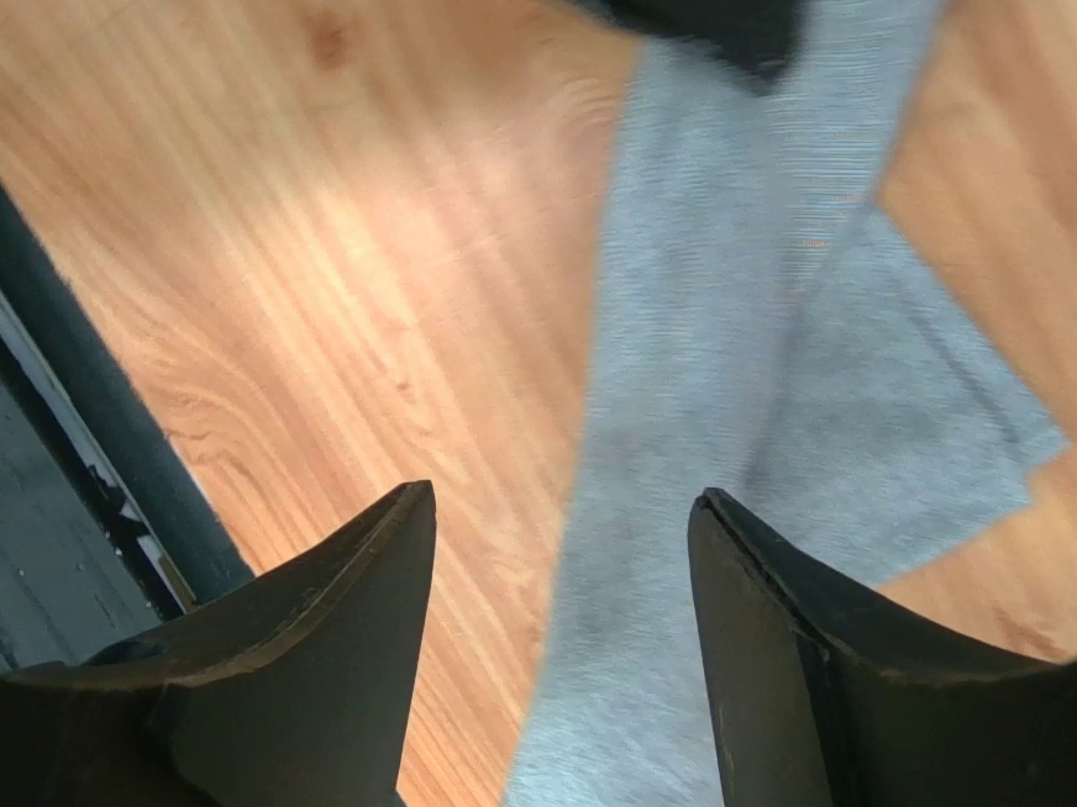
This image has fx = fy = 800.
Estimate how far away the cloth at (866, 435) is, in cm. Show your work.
Real size ≈ 12.5 cm
Edges: (589, 388), (1039, 465)
Size in the image = √((1039 - 589)² + (465 - 388)²) = 457 px
Depth = focal length × real size / size in the image = 800 × 12.5 / 457 = 21.9 cm
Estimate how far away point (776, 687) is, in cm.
8.7
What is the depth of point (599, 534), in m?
0.241
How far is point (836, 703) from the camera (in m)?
0.067
